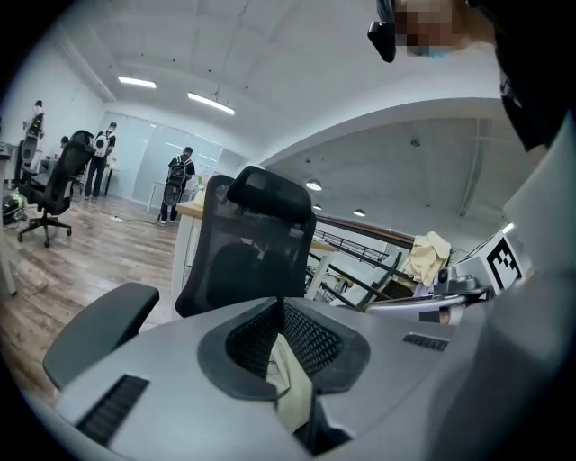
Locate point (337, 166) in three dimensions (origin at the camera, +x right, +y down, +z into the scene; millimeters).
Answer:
(1670, -2108, 3991)

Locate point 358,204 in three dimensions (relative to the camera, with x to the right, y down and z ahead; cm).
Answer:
(350.2, -125.8, 597.1)

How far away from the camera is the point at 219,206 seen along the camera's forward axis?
47.1 cm

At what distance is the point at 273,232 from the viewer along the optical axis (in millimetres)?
556

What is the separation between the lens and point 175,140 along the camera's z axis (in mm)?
2789

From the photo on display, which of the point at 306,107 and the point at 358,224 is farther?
the point at 306,107

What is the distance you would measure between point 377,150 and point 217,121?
4.496m

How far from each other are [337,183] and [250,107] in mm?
4071

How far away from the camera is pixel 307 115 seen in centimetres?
213.3

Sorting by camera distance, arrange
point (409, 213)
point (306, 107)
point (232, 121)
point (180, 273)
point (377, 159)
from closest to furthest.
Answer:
point (180, 273) < point (306, 107) < point (377, 159) < point (232, 121) < point (409, 213)

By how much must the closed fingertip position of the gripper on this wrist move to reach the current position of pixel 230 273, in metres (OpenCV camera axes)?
(-0.196, 0.092, 0.328)

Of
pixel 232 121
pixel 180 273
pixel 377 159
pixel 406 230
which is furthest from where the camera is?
pixel 406 230

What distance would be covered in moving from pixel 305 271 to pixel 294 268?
0.054 m

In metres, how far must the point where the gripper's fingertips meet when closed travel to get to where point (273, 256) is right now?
0.424

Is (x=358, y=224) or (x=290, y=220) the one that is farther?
(x=358, y=224)

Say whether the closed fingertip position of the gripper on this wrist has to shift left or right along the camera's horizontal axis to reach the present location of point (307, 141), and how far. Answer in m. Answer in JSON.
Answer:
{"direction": "right", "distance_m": 0.346}

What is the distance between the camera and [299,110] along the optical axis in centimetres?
255.6

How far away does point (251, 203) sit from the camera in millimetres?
521

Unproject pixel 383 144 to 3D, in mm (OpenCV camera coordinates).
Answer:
(2096, -1849, 2225)

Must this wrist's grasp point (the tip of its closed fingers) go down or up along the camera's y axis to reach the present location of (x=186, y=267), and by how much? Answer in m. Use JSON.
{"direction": "down", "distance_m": 0.107}

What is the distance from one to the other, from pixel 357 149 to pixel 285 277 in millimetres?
3667

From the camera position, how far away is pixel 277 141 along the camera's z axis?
3.013m

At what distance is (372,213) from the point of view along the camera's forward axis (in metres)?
5.979

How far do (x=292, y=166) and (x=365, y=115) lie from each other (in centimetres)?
468.9

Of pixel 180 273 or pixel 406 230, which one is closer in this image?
pixel 180 273

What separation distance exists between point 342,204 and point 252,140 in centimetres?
528.4

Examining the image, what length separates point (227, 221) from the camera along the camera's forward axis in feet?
1.563
